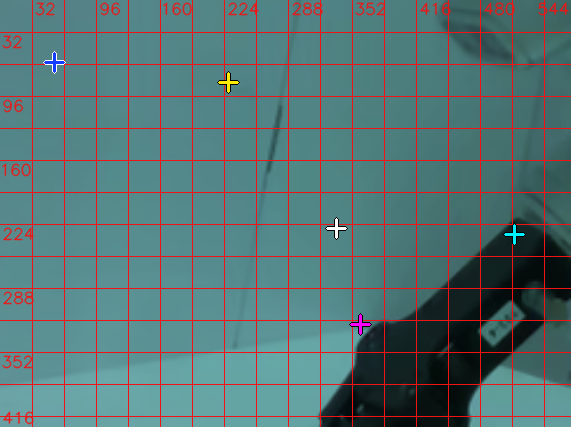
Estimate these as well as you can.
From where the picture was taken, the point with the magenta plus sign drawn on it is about 99.4 cm away.
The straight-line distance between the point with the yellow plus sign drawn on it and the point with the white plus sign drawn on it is 17.9 cm.
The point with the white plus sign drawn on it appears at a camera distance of 93.4 cm.
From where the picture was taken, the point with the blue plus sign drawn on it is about 67.3 cm away.
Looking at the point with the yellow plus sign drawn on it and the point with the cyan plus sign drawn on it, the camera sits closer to the point with the cyan plus sign drawn on it.
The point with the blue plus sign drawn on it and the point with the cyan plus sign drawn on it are 27.1 cm apart.
